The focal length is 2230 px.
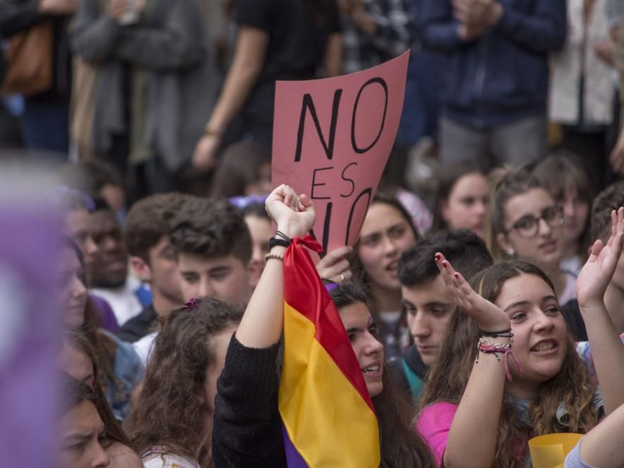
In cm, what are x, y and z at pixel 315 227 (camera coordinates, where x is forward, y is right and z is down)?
(713, 1, -2)

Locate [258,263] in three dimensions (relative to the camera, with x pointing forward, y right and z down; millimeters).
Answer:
(10499, -251, 139)

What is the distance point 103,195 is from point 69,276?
5.29m

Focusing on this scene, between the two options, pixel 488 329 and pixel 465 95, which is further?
pixel 465 95

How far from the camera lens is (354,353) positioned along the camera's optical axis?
5.88m

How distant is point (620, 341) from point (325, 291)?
93 centimetres

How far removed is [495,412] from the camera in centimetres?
605

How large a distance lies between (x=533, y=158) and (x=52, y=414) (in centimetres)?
1121

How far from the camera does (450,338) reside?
7088 millimetres

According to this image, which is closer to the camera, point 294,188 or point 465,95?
point 294,188

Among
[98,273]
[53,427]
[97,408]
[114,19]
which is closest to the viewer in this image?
[53,427]

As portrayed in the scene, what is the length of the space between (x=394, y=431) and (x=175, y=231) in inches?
155

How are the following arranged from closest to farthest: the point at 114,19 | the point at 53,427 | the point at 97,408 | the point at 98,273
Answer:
the point at 53,427 → the point at 97,408 → the point at 98,273 → the point at 114,19

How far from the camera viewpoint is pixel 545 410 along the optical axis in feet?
21.7

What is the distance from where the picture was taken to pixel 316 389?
5594mm

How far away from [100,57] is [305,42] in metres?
1.79

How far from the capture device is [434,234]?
362 inches

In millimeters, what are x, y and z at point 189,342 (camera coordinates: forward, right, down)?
(6686, -366, 326)

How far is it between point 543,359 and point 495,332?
592mm

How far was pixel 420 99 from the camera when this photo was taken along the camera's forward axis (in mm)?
16801

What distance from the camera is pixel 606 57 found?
13.3 meters

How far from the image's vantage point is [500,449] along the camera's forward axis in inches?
249
